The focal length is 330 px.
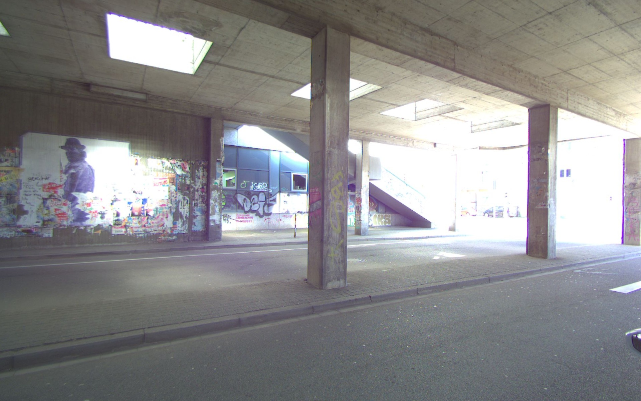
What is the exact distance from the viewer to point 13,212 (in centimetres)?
955

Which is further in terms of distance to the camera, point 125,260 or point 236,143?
point 236,143

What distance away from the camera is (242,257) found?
875 cm

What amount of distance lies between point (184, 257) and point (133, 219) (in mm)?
3688

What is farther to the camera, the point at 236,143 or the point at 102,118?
the point at 236,143

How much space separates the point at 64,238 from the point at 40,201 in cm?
123

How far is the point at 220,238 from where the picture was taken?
40.6 ft

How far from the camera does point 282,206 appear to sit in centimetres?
1774

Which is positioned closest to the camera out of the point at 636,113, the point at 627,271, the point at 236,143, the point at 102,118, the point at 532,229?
the point at 627,271

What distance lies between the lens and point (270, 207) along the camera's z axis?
685 inches

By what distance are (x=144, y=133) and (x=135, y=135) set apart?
26cm

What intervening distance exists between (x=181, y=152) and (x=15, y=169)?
14.9 ft

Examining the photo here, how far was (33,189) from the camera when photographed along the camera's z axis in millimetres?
9762

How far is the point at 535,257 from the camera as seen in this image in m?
8.54

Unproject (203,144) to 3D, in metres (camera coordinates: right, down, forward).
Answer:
(-4.48, -2.08, 12.27)

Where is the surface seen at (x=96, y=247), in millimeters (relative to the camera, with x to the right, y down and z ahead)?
(-6882, 1289, 9986)

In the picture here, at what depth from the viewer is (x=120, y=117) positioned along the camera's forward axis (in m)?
10.8

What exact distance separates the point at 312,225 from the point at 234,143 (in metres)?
12.2

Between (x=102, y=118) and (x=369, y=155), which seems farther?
(x=369, y=155)

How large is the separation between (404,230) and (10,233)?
1578 centimetres

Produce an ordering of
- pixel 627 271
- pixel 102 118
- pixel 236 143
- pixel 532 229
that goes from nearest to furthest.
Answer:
pixel 627 271 → pixel 532 229 → pixel 102 118 → pixel 236 143

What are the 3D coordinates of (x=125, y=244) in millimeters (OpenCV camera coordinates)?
(-6303, 1280, 10470)

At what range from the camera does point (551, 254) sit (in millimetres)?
9138
